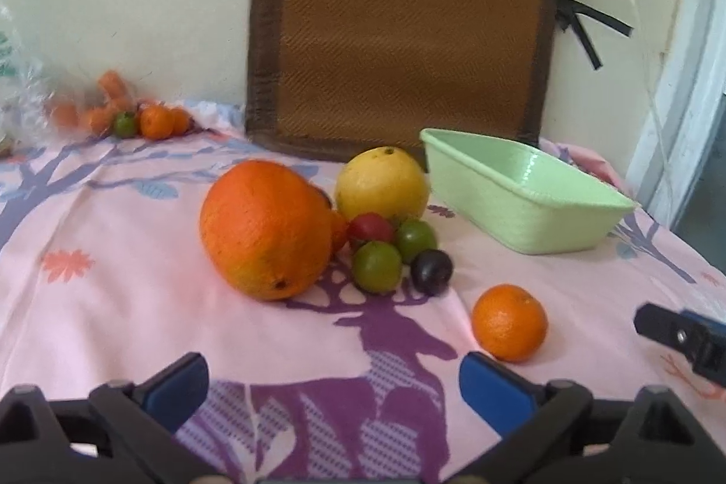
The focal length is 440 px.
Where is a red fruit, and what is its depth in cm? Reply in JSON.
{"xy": [366, 228], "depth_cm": 25.5}
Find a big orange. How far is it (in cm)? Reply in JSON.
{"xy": [265, 231], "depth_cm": 18.7}
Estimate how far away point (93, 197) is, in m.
0.271
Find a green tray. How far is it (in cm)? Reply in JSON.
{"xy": [538, 204], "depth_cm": 28.1}
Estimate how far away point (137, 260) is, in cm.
22.3
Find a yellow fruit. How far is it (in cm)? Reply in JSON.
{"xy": [382, 181], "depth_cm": 27.6}
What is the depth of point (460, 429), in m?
0.168
